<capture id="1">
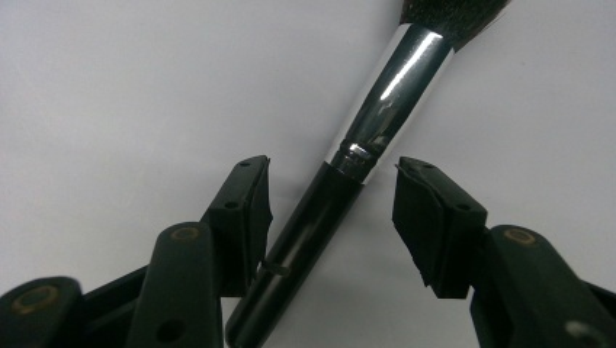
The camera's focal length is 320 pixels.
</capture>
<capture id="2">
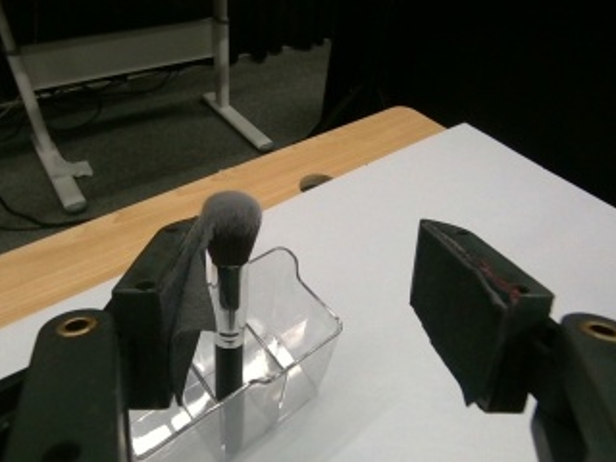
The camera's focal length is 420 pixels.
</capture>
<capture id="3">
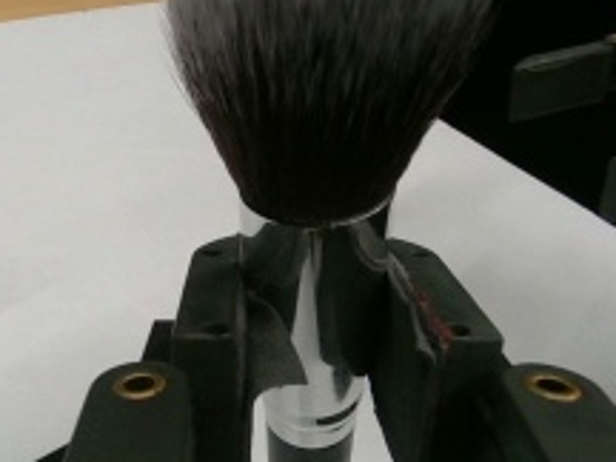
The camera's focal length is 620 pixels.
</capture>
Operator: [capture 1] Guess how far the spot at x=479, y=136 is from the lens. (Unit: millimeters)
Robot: 116 millimetres
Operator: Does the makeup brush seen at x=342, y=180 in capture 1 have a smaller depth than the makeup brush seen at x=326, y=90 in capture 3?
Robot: no
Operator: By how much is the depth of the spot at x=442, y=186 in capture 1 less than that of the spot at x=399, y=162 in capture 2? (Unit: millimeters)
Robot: 426 millimetres
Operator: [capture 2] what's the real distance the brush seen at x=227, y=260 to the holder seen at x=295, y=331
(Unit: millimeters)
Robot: 99 millimetres
